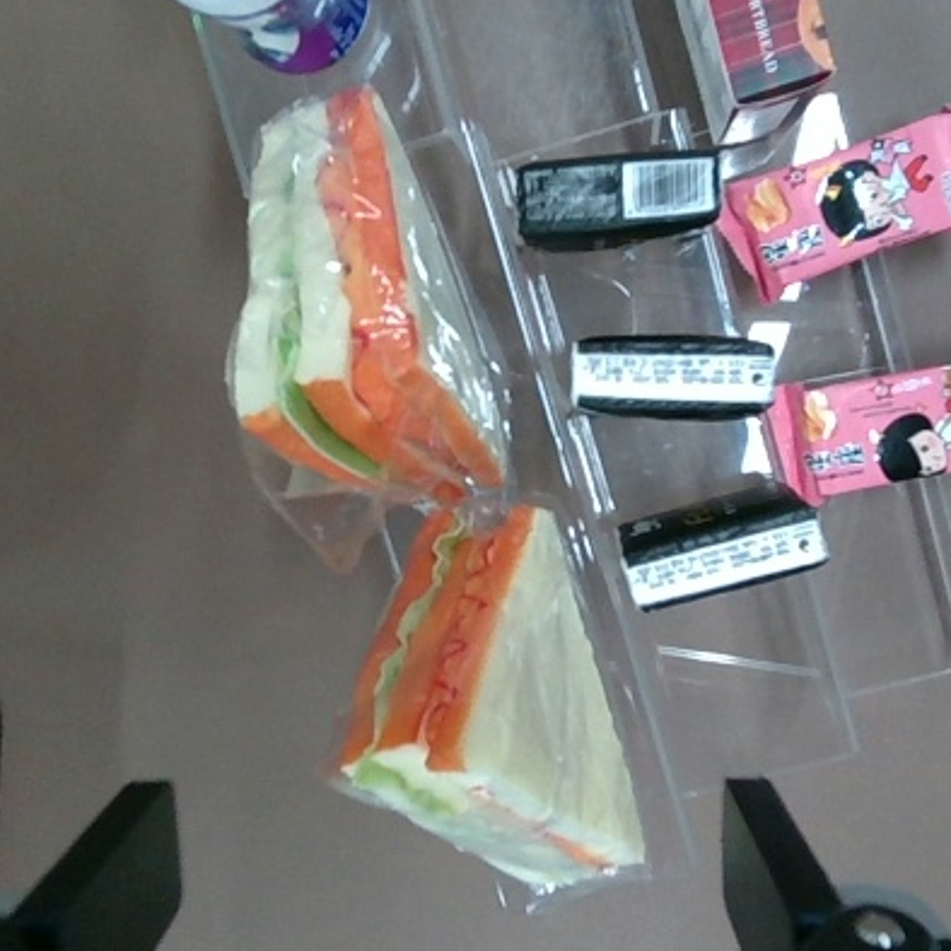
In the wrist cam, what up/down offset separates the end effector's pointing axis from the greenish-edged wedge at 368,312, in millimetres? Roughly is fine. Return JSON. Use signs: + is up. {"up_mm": 83}
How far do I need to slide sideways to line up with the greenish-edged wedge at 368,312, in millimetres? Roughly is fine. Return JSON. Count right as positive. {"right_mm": -31}
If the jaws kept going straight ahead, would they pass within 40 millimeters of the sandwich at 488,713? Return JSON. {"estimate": true}
